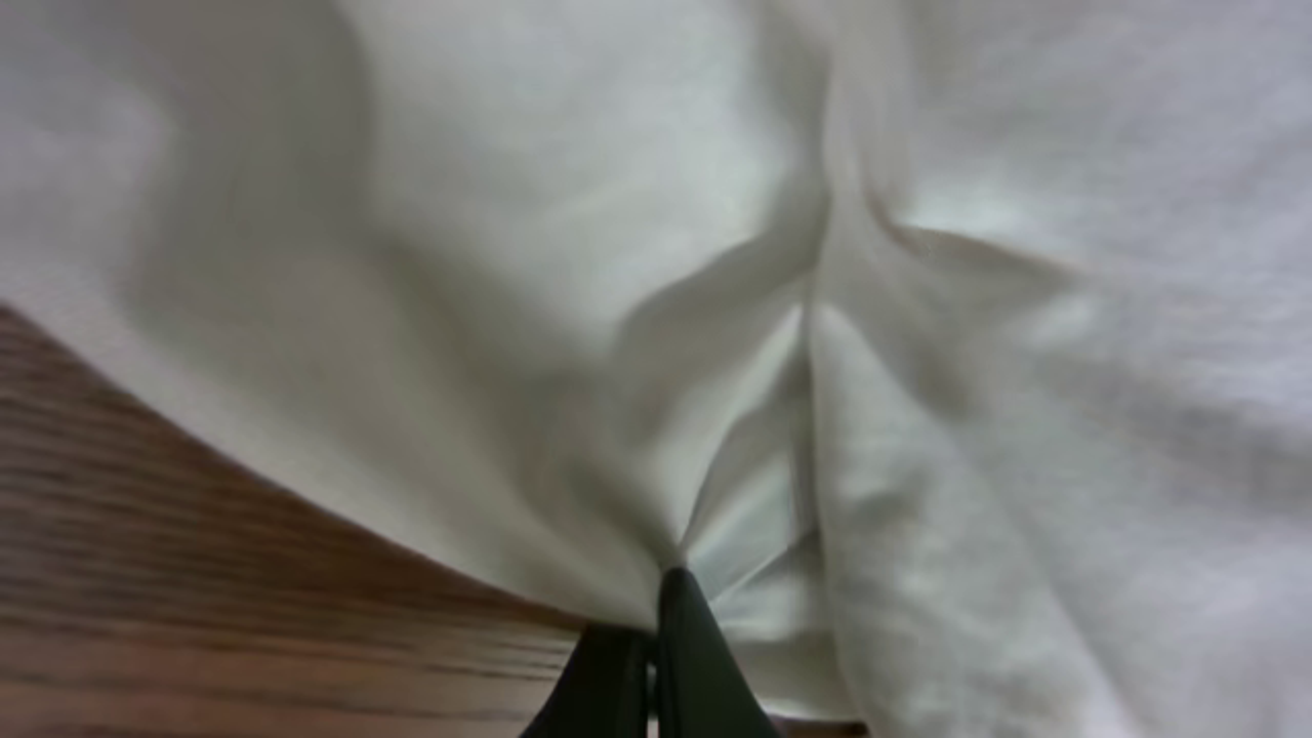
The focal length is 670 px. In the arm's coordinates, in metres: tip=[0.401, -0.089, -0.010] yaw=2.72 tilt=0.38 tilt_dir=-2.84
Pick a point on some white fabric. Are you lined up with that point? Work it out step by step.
White fabric: at (794, 296)
Where the gripper would land: (639, 580)
Error right in the image: about 0.026 m
Error up in the image: about 0.042 m
Image right, in the arm's axes = (cos(yaw), sin(yaw)) = (cos(2.72), sin(2.72)) = (-0.912, 0.409)
Image up, in the arm's axes = (-sin(yaw), cos(yaw)) = (-0.409, -0.912)
Move = error right * image right + error up * image up = 0.026 * (-0.912, 0.409) + 0.042 * (-0.409, -0.912) = (-0.041, -0.028) m
Target = tip + move = (0.401, -0.089) + (-0.041, -0.028) = (0.360, -0.117) m
Length of the move = sqrt((-0.041)^2 + (-0.028)^2) = 0.050 m
Lined up (within 0.02 m)? 0.050 >= 0.02, so no
